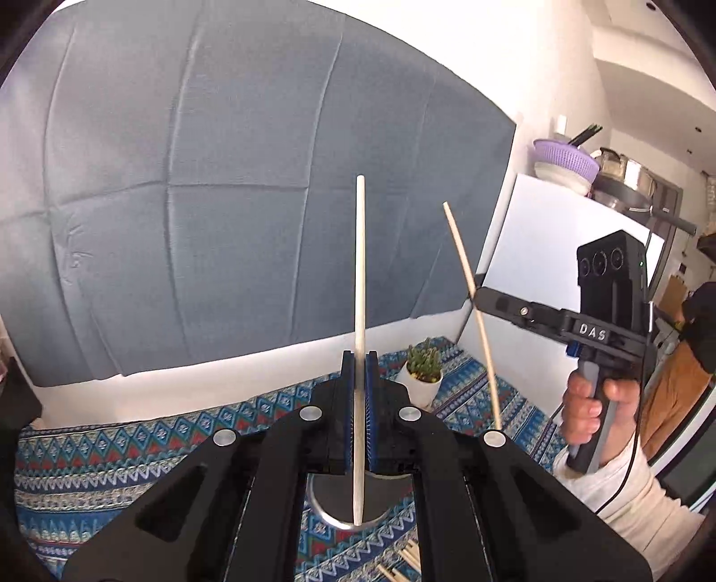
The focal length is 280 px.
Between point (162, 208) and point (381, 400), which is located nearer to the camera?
point (381, 400)

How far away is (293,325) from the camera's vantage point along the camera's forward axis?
51.0 centimetres

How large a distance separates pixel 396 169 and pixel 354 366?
0.442 m

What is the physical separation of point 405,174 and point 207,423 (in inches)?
21.32

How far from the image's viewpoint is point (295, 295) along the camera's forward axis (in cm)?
47.8

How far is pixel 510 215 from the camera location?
2.463 ft

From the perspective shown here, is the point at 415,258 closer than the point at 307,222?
No

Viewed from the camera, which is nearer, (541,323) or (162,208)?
(541,323)

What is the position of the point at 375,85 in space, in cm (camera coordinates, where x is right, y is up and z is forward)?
(3.0, 33.4, 35.7)

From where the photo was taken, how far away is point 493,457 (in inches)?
2.15

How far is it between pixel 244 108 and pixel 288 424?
1.215ft

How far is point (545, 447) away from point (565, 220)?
602mm

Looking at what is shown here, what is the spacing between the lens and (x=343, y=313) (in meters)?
0.571

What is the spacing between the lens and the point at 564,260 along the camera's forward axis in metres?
0.628

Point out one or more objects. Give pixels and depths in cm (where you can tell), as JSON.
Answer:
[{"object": "metal cup", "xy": [333, 506], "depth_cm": 26.3}, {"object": "tablecloth", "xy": [112, 456]}]

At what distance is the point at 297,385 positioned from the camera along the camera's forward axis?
46.3 cm

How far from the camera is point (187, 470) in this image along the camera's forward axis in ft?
0.166

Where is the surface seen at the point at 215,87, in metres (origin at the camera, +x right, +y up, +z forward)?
(-0.179, 0.259, 0.243)
